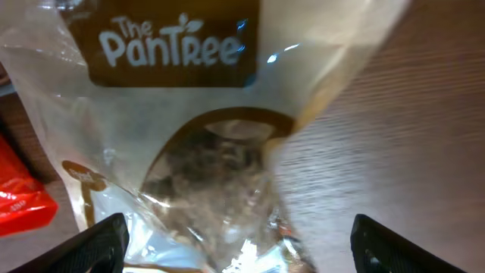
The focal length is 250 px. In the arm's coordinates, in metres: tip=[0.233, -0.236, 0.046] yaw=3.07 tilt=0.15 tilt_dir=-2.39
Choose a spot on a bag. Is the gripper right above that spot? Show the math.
Bag: pixel (169, 87)
Going straight down, the gripper lands at: (236, 200)
Error right in the picture ≈ -0.026 m
Error up in the picture ≈ 0.050 m
Picture right, in the arm's axes = (cos(yaw), sin(yaw)) = (cos(3.07), sin(3.07)) = (-0.997, 0.072)
Picture up, in the arm's axes = (-sin(yaw), cos(yaw)) = (-0.072, -0.997)
Move = error right × picture right + error up × picture up = -0.026 × (-0.997, 0.072) + 0.050 × (-0.072, -0.997) = (0.022, -0.052) m
Target = tip + move = (0.233, -0.236) + (0.022, -0.052) = (0.255, -0.288) m
Length of the move = √(0.022² + (-0.052)²) = 0.056 m
Lined up (within 0.02 m)? 0.056 ≥ 0.02, so no
